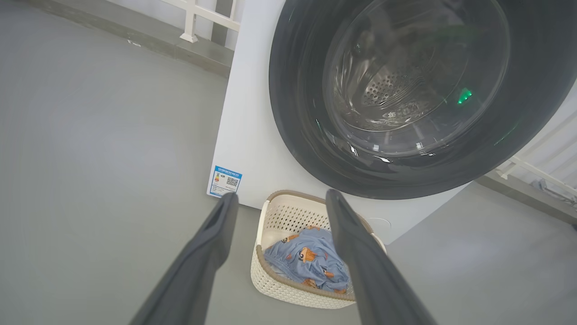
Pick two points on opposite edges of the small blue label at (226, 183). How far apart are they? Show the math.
True span: about 6.1 cm
Endpoints: (212, 179), (237, 187)
Apparent span = sqrt((237 - 212)^2 + (187 - 179)^2) = 26 px
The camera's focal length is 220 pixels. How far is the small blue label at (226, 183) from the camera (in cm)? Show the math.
Depth = focal length * true span / apparent span = 220 * 6.1 / 26 = 51.6 cm
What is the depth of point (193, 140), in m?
0.693
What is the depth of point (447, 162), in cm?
42.8
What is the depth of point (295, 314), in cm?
45.8
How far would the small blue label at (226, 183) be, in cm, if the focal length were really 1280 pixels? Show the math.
Depth = focal length * true span / apparent span = 1280 * 6.1 / 26 = 300.3 cm
